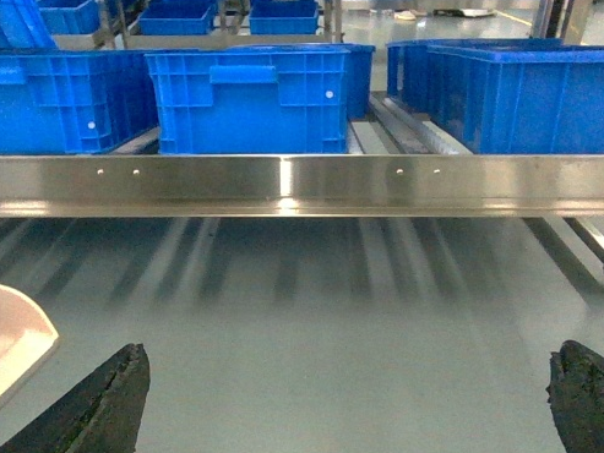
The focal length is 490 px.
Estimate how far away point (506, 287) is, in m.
1.045
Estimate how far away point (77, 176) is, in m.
0.768
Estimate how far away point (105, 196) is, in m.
0.782
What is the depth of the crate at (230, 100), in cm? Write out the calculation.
True size ≈ 29.7 cm
Edge pixels: (158, 102), (345, 98)
Size in the image = √((345 − 158)² + (102 − 98)²) = 187 px
Depth = focal length × true size / size in the image = 490 × 29.7 / 187 = 77.8 cm
